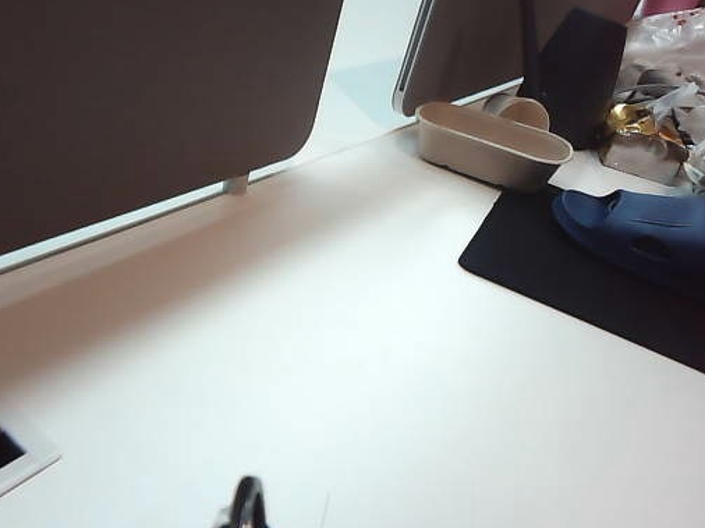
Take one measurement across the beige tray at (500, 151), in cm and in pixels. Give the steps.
Physical size ≈ 16.6 cm
Opposite edges: (418, 126), (556, 169)
Size in the image = sqrt((556 - 418)^2 + (169 - 126)^2) = 145 px
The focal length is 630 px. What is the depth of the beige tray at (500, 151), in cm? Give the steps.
Depth = focal length * physical size / size in the image = 630 * 16.6 / 145 = 72.1 cm
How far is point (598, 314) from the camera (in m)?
0.565
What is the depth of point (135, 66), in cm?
42.3
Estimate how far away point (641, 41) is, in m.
1.337
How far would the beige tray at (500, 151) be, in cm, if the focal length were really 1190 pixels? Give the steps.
Depth = focal length * physical size / size in the image = 1190 * 16.6 / 145 = 136.2 cm
